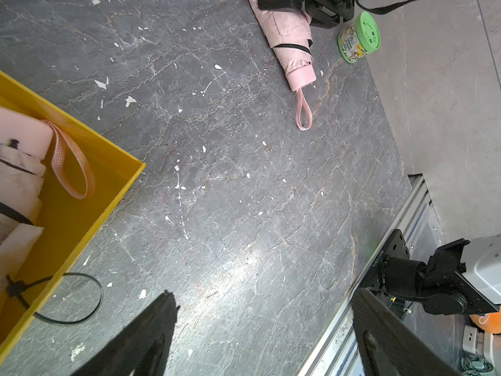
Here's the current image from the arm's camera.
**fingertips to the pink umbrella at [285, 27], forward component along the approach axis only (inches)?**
The pink umbrella at [285, 27] is 11.4 inches ahead.

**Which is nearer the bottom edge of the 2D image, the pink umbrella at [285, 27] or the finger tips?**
The finger tips are nearer the bottom of the 2D image than the pink umbrella at [285, 27].

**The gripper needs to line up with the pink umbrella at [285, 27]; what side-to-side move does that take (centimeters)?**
2.9 centimeters right, roughly.

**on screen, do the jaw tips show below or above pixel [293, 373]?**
In the photo, the jaw tips are above pixel [293, 373].

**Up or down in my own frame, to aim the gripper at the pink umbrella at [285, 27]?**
The gripper should go up.

